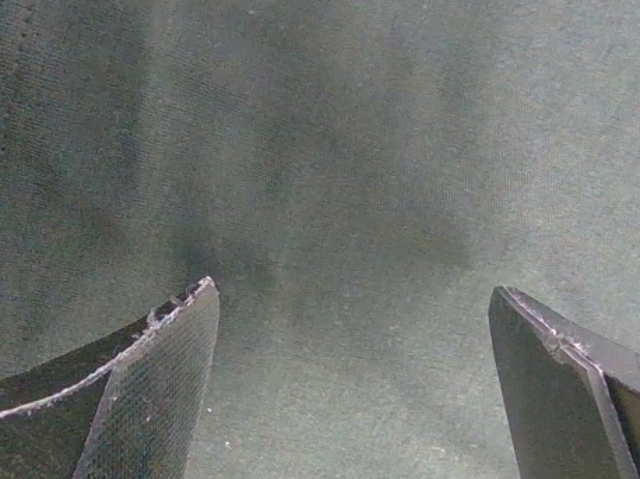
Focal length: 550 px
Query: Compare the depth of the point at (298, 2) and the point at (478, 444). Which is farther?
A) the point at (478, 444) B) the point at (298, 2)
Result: A)
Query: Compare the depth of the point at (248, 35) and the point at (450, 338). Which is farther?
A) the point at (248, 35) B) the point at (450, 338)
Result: B)
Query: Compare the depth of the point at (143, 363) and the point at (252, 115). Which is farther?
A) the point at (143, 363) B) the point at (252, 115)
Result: B)
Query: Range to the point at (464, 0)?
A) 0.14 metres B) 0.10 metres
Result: A)
